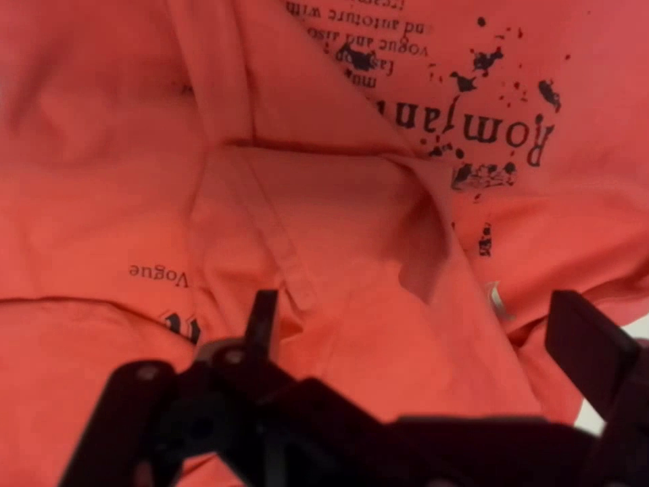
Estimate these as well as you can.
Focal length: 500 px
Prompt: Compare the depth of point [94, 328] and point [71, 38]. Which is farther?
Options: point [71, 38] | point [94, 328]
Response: point [94, 328]

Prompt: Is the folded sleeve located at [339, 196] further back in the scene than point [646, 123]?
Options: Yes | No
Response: No

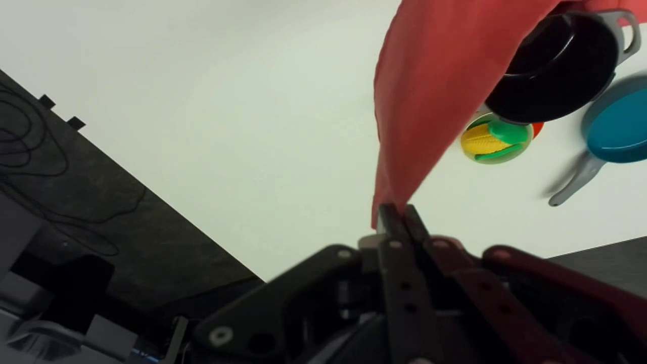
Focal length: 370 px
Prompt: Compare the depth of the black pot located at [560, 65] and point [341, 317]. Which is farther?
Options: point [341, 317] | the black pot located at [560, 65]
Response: the black pot located at [560, 65]

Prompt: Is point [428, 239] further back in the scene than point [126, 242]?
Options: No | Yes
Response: No

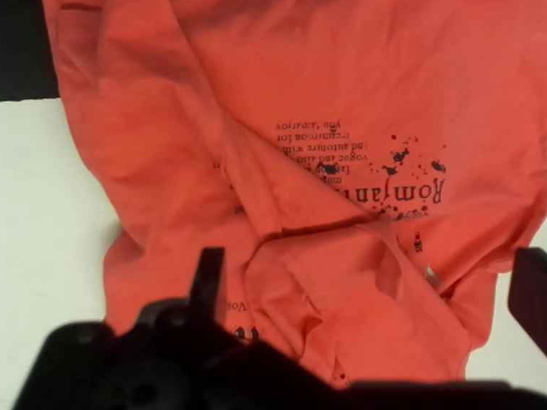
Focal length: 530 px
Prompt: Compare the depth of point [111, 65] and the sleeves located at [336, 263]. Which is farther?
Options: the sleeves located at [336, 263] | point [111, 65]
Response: the sleeves located at [336, 263]

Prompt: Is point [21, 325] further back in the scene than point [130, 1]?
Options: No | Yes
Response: Yes

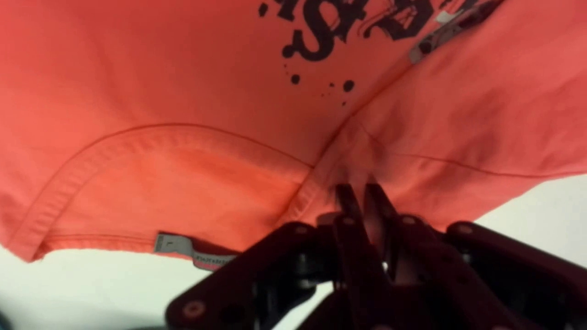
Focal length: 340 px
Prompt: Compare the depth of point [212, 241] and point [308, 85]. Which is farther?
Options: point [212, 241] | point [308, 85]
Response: point [212, 241]

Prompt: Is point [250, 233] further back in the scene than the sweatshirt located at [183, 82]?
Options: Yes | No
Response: Yes

